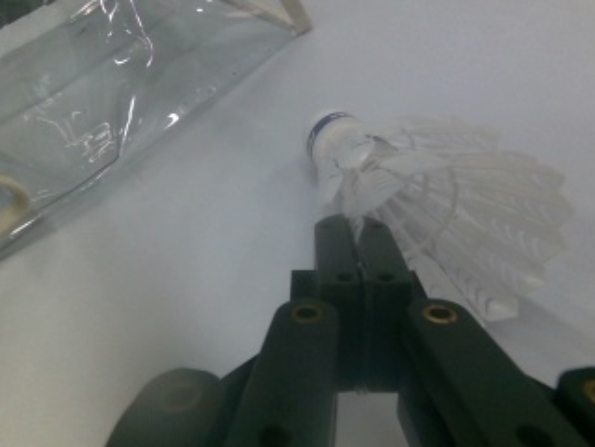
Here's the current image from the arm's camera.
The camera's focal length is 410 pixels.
Compare the surface at <452, 315> with the surface at <463, 49>: which one is closer to the camera?
=> The surface at <452, 315>
How far from the surface at <395, 360> is the surface at <216, 406>?
=> 1.5 inches
What's the z-distance of the surface at <395, 360> from the camera?
=> 3.0 inches
